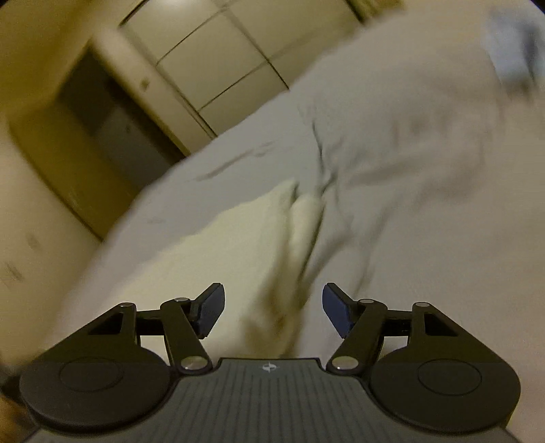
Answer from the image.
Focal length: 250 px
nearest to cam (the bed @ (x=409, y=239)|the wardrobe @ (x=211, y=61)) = bed
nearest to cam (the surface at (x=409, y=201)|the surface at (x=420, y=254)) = surface at (x=420, y=254)
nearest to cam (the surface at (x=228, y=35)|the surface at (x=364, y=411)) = surface at (x=364, y=411)
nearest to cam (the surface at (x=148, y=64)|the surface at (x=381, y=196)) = surface at (x=381, y=196)
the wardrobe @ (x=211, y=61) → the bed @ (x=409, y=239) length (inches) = 75.6
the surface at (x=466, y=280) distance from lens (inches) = 5.3
